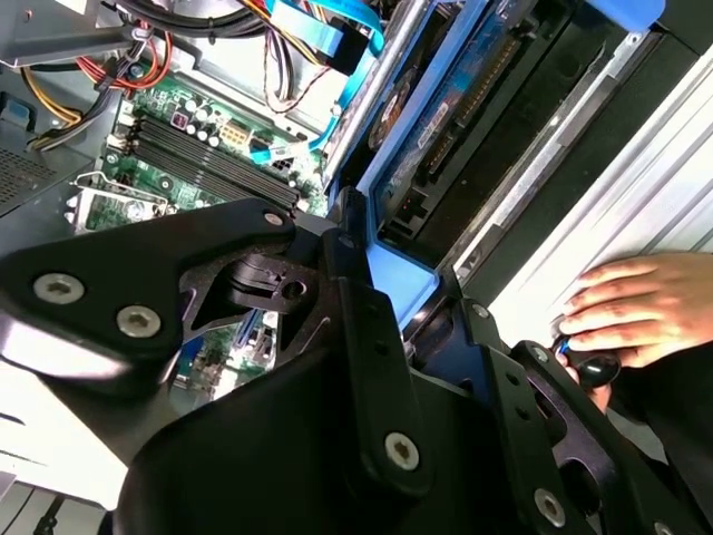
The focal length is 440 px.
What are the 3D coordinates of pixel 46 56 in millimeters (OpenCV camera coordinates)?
(-147, -99, 207)

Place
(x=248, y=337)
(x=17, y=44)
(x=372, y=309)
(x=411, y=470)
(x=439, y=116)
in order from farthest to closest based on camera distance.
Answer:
1. (x=248, y=337)
2. (x=17, y=44)
3. (x=439, y=116)
4. (x=372, y=309)
5. (x=411, y=470)

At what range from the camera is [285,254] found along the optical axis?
0.112 meters

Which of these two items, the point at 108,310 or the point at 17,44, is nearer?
the point at 108,310

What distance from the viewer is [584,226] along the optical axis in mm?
394

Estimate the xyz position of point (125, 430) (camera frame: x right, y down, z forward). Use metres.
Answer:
(-0.033, 0.024, 0.062)

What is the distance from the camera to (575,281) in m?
0.424

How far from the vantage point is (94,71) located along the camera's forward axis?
27.6 centimetres

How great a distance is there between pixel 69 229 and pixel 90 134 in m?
0.080

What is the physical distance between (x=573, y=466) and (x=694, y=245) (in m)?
0.406

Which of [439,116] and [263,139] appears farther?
[263,139]

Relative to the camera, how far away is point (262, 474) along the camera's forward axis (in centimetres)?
6.0

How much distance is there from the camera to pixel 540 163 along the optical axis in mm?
193

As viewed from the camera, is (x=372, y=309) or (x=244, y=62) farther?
(x=244, y=62)

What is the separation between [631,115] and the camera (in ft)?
0.578

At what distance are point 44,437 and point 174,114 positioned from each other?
299 millimetres

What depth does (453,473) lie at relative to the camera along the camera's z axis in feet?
0.241

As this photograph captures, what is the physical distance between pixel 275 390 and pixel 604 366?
426mm

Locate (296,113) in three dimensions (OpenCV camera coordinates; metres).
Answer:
(-0.044, -0.115, 0.333)

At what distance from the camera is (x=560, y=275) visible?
1.380ft

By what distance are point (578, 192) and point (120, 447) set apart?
194mm

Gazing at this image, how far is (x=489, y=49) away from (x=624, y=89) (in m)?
0.084

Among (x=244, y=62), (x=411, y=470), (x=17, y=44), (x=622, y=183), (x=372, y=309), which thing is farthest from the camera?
(x=622, y=183)
